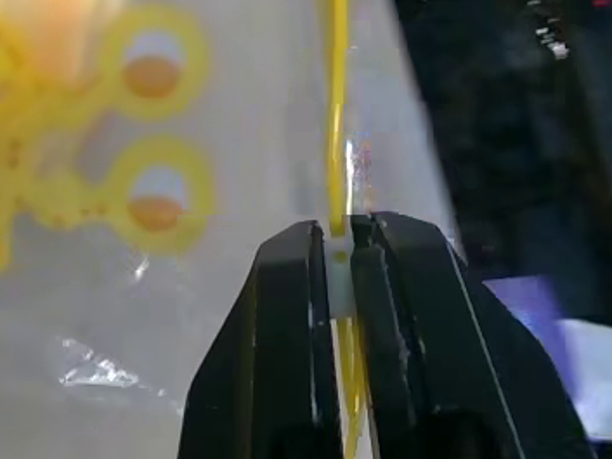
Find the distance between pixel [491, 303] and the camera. roughly 2.9 in
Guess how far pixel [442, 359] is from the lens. roughly 2.6 in
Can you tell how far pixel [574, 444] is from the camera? roughly 2.5 in
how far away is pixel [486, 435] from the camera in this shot roughly 2.4 in
